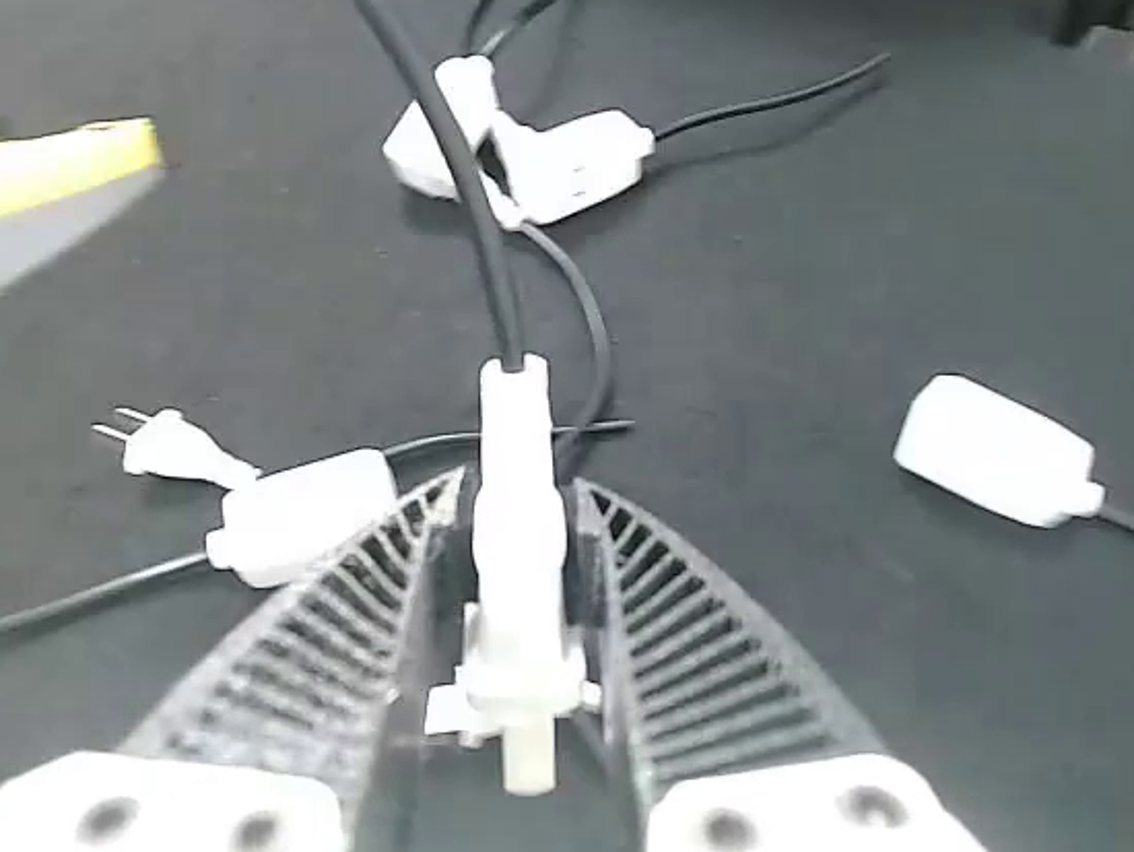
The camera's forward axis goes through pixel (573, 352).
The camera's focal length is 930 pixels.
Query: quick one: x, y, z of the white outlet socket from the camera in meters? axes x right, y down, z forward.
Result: 0.130, 0.030, 0.287
